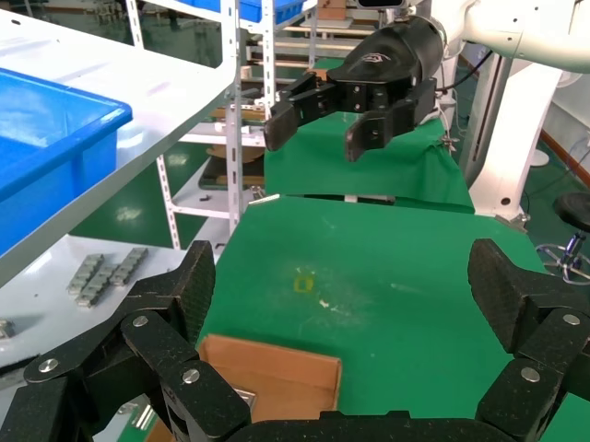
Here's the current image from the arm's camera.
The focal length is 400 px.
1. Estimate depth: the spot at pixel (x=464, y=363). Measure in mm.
549 millimeters.
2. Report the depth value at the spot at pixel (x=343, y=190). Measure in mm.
1402 millimeters.
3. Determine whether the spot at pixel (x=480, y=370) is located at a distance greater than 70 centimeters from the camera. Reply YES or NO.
NO.
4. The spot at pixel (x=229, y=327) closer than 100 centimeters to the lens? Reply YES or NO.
YES.
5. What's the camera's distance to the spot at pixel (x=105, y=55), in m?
0.680 meters.
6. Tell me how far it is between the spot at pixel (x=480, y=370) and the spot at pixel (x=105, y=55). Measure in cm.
76.2 centimeters.
